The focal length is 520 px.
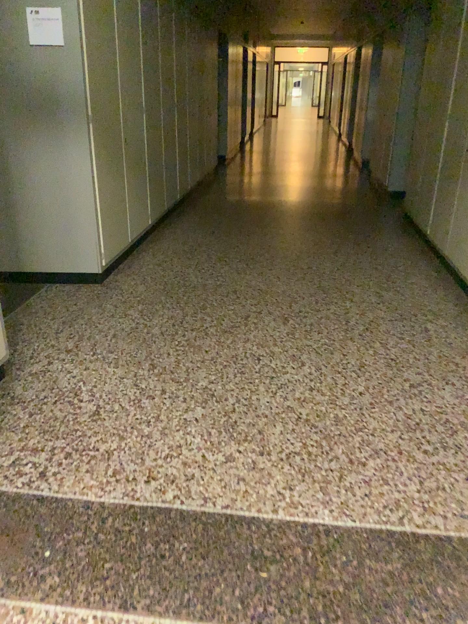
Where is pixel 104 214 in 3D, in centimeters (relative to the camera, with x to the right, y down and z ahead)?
(-94, -66, 378)

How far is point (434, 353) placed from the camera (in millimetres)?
2889

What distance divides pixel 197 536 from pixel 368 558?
55cm

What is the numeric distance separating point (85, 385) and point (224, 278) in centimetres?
171

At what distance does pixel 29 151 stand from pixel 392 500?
3.04 meters

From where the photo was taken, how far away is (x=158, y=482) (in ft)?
6.36

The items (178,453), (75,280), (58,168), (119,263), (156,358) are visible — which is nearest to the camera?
(178,453)

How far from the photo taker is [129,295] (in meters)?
3.66

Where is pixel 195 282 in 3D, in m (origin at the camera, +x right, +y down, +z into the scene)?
(-0.29, -0.17, 3.90)

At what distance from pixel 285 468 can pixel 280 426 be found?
0.89ft

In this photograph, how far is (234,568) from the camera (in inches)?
63.0

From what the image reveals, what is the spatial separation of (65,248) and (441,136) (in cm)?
320

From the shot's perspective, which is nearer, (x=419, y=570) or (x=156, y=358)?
(x=419, y=570)

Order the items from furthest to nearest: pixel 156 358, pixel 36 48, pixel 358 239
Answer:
pixel 358 239, pixel 36 48, pixel 156 358

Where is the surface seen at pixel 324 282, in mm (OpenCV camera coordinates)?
(691, -170, 3926)

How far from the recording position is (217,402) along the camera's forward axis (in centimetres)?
244

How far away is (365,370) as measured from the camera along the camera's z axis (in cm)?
272

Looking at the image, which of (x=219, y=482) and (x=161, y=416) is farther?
(x=161, y=416)

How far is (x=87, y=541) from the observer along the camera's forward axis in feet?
5.51

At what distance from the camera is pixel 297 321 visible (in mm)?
3270

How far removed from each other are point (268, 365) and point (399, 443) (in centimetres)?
82

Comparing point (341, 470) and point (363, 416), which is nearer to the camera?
point (341, 470)

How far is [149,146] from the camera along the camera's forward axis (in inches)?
186
